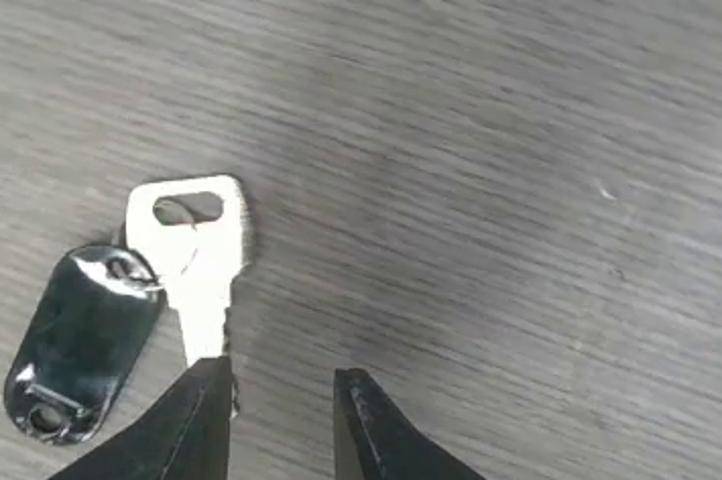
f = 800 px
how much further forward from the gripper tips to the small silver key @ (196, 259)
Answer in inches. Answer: 0.9
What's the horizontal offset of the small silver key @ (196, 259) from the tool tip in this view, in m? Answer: 0.016 to the left
